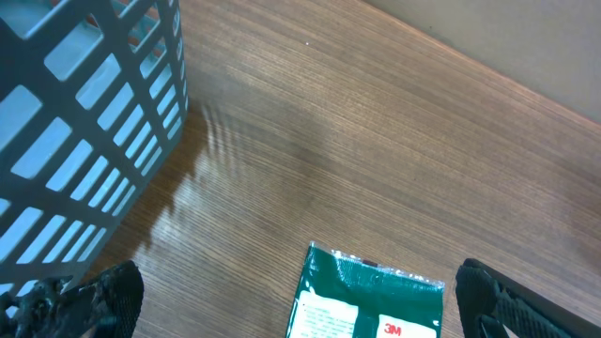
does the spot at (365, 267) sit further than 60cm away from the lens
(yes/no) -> No.
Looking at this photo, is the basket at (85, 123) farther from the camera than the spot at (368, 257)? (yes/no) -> No.
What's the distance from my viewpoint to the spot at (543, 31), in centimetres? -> 34.8cm.
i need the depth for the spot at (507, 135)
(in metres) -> 0.376m.
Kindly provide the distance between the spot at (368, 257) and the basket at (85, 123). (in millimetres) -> 253mm.
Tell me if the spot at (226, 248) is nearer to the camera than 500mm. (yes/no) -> Yes.
